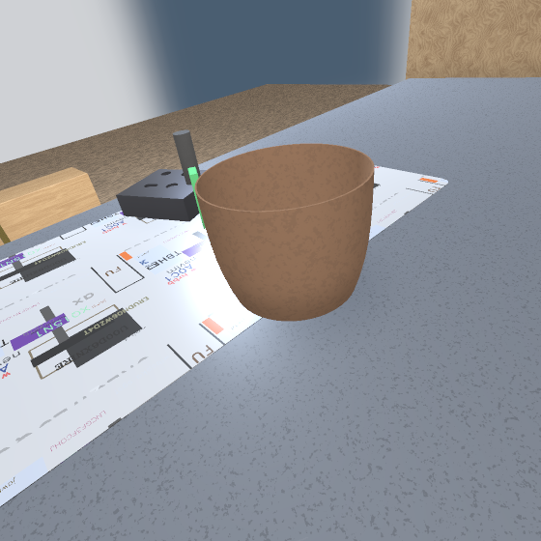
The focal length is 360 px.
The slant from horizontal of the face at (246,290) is 81°.
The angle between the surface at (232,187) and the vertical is 1°.
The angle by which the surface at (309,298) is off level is 79°.
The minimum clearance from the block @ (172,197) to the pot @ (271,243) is 11.9 cm.
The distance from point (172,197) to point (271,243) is 24.4 cm.
